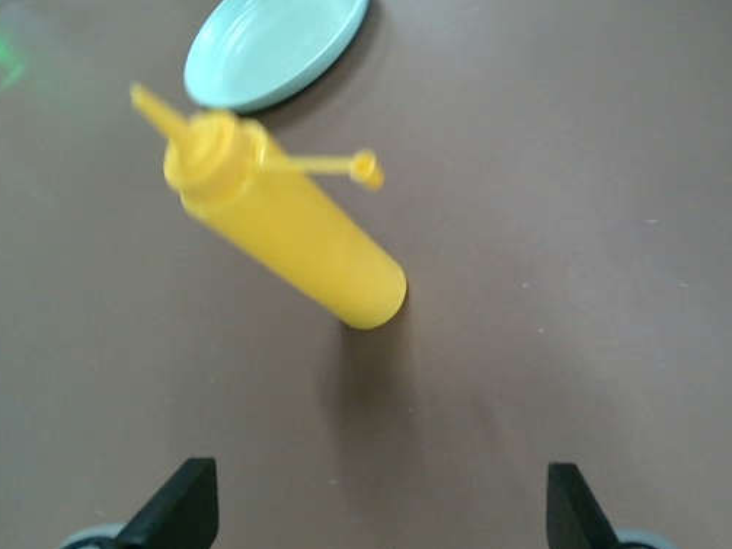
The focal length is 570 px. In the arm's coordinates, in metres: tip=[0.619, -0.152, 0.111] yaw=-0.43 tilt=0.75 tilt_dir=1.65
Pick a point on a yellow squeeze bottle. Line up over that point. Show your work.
Yellow squeeze bottle: pixel (287, 223)
Spot straight below the gripper: (505, 514)
Offset right in the image ≈ -0.058 m
Offset up in the image ≈ 0.113 m
Image right, in the arm's axes = (cos(yaw), sin(yaw)) = (cos(-0.43), sin(-0.43)) = (0.909, -0.417)
Image up, in the arm's axes = (-sin(yaw), cos(yaw)) = (0.417, 0.909)
Move = offset right · image right + offset up · image up = -0.058 · (0.909, -0.417) + 0.113 · (0.417, 0.909) = (-0.006, 0.127) m
Goal = tip + move = (0.619, -0.152) + (-0.006, 0.127) = (0.613, -0.025) m
Length of the move = √((-0.006)² + 0.127²) = 0.127 m
Already lined up (within 0.02 m)? 0.127 ≥ 0.02, so no
